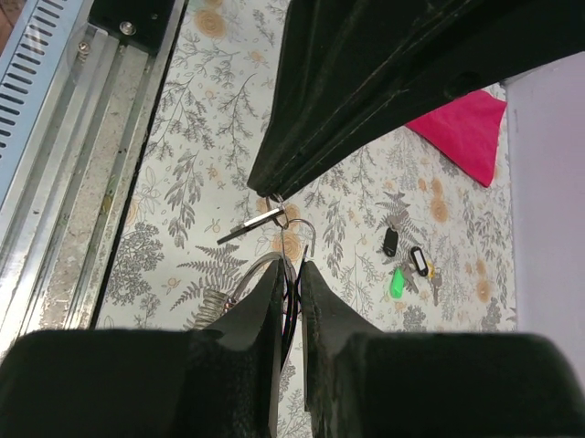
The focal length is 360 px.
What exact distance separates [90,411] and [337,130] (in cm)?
10.3

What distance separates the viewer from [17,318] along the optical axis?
0.29 metres

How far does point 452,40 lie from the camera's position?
0.298 ft

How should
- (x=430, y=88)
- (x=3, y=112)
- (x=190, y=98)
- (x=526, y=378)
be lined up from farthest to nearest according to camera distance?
(x=190, y=98), (x=3, y=112), (x=430, y=88), (x=526, y=378)

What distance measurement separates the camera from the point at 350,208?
502 mm

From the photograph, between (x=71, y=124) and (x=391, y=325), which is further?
(x=391, y=325)

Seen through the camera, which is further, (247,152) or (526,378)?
(247,152)

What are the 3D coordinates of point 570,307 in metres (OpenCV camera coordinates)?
(0.495, 0.151, 0.636)

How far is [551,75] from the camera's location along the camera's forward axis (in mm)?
773

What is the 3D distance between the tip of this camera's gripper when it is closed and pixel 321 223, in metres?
0.32

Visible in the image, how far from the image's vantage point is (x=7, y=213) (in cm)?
29.7

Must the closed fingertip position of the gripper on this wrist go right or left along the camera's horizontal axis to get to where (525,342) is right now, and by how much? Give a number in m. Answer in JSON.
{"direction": "right", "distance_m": 0.024}

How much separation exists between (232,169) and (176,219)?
0.293 feet

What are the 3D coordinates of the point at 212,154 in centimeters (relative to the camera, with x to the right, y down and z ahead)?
(-9.4, -7.8, 40.6)

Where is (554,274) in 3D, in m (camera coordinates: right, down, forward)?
(0.490, 0.097, 0.670)

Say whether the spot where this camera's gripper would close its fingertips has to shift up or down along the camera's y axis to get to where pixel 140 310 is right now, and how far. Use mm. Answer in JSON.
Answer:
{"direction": "down", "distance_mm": 64}

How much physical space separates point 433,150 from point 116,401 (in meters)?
0.67

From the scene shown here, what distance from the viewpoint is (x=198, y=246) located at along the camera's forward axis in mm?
378

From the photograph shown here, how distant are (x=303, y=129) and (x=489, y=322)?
651 mm

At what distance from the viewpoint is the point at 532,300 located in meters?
0.69

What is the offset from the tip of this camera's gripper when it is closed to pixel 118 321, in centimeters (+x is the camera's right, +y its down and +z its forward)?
(-16.2, 7.2, 17.6)

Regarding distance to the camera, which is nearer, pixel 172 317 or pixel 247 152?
pixel 172 317

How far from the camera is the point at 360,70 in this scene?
10.0 cm

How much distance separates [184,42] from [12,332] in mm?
339

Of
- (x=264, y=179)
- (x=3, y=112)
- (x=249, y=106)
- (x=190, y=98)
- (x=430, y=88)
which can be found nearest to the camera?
(x=430, y=88)

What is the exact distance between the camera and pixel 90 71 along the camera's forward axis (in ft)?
1.15

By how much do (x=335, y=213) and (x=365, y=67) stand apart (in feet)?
1.28
